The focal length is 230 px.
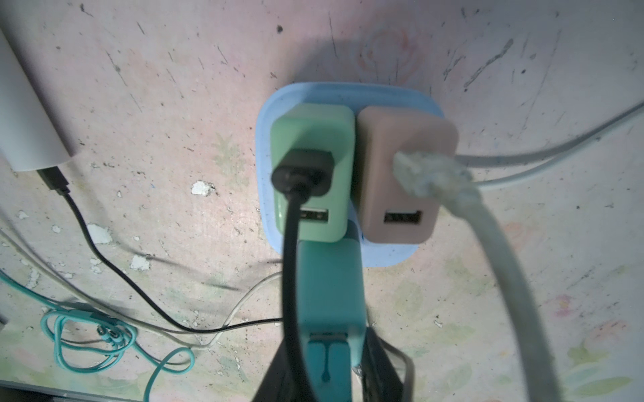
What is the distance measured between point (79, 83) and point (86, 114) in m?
0.016

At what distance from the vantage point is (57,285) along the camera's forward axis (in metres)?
0.201

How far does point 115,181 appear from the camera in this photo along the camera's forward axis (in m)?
0.158

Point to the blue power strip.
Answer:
(263, 157)

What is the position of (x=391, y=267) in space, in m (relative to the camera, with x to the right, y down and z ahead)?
(0.053, 0.044, 0.179)

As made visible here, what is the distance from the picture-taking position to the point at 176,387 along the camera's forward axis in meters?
0.267

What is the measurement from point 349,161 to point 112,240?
0.210 metres

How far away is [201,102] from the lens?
135 millimetres

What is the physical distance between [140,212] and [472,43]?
235 mm

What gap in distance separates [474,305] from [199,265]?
0.233 m

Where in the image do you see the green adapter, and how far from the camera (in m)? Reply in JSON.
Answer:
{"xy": [313, 139], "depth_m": 0.074}

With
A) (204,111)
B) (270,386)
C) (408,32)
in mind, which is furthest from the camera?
(204,111)

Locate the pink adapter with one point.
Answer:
(401,146)

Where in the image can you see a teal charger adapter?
[330, 288]

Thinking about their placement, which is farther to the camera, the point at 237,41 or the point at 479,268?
the point at 479,268

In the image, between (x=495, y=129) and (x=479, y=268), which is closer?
(x=495, y=129)

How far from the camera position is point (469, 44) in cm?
11.7

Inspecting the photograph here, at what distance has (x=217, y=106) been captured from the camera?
135mm

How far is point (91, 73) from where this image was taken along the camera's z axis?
5.14 inches

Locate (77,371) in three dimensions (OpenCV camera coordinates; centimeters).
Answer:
(-25.7, 15.7, 23.3)

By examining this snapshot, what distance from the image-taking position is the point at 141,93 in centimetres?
13.4
